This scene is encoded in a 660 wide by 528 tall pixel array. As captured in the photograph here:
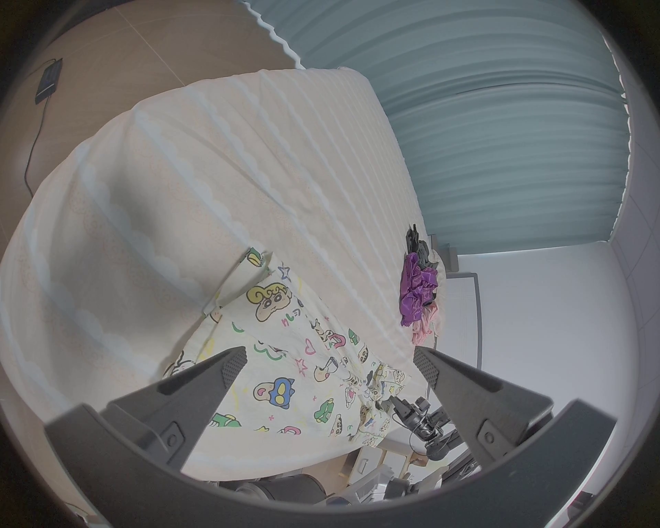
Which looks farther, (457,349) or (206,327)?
(457,349)

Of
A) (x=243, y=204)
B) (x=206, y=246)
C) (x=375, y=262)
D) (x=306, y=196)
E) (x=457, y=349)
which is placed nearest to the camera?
(x=206, y=246)

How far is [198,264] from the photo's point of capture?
0.14 m

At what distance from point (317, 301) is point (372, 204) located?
0.34 metres

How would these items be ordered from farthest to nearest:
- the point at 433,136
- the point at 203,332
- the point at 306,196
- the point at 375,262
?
1. the point at 433,136
2. the point at 375,262
3. the point at 306,196
4. the point at 203,332

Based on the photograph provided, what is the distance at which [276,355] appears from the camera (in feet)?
0.57

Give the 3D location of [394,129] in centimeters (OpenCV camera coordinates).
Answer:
(49.2, -102.0, 110.7)

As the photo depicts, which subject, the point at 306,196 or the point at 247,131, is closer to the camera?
the point at 247,131

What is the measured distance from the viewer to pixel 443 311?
1.33 m

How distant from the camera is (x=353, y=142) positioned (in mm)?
428

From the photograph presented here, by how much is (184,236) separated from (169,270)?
34 millimetres

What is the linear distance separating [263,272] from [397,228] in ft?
1.91

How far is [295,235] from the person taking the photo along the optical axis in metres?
0.24

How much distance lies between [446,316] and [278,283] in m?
1.88

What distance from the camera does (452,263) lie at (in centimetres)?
182.4

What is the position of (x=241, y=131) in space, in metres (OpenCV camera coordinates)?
(-0.111, -0.168, 0.181)

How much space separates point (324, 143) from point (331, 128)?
0.238 feet

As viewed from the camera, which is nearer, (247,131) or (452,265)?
(247,131)

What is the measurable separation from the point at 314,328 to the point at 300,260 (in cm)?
9.4

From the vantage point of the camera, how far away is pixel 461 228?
5.241ft

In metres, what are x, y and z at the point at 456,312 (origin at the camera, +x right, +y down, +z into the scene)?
(1.253, 0.479, 1.492)

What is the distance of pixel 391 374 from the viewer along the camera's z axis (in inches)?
17.22

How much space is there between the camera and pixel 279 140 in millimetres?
231
